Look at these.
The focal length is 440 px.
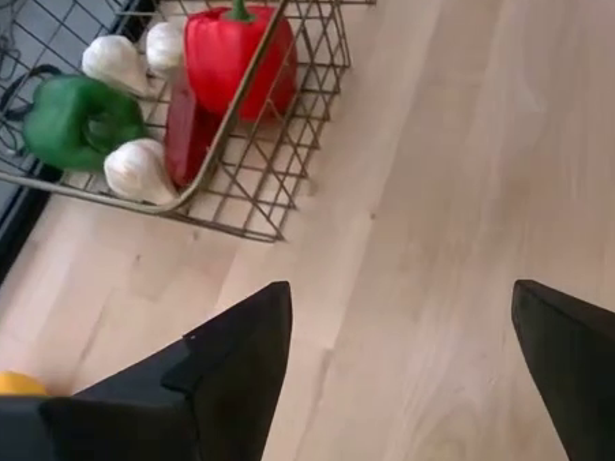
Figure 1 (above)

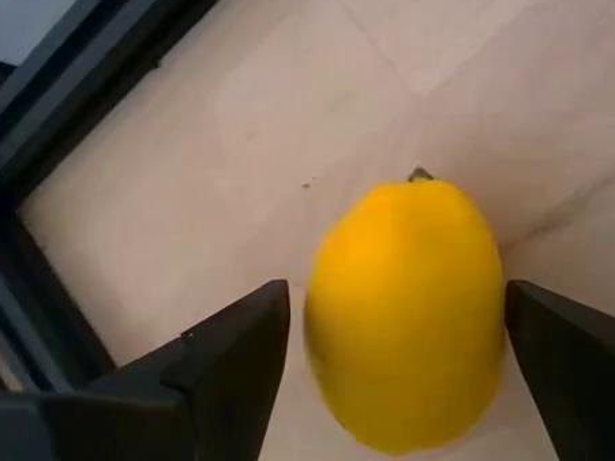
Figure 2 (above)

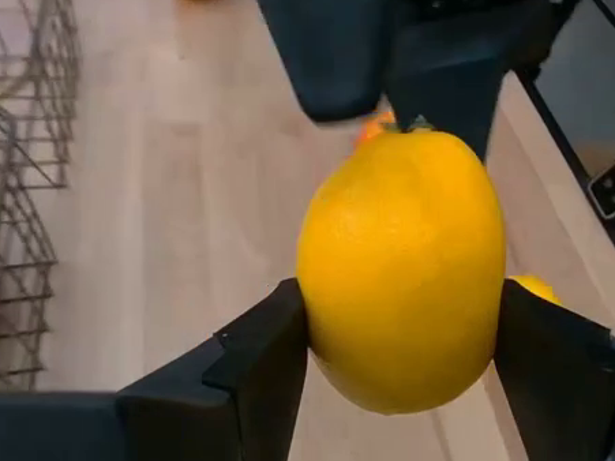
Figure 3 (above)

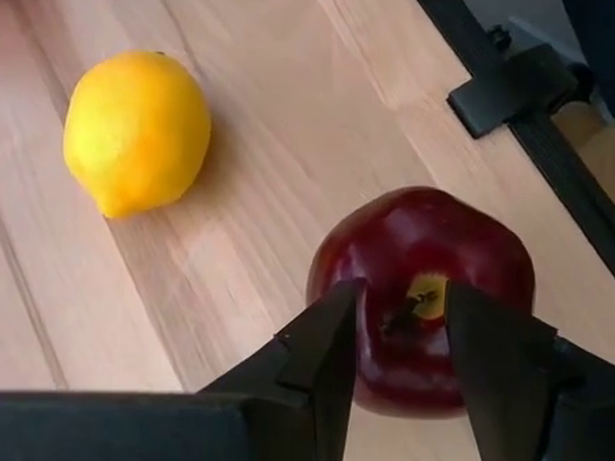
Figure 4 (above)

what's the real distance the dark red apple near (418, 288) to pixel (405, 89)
12.9 cm

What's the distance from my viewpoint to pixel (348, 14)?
22.3 cm

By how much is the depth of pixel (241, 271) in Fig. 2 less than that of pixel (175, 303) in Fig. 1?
18.1 cm

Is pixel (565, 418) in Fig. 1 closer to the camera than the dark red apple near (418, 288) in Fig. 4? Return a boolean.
true

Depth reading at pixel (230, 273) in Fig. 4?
20.1 cm

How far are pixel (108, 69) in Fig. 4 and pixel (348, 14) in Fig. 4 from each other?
11.7 cm

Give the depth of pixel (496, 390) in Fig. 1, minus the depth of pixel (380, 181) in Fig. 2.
10.1 cm

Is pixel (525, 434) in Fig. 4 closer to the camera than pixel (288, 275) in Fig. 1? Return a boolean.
true

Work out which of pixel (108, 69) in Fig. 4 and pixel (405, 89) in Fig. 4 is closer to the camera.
pixel (108, 69) in Fig. 4

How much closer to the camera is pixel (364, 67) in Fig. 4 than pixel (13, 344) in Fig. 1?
15.7 cm

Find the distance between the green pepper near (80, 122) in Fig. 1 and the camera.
34.6 cm

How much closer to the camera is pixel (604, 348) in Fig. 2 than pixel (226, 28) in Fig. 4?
16.4 cm

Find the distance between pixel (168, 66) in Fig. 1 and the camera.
38.6 cm

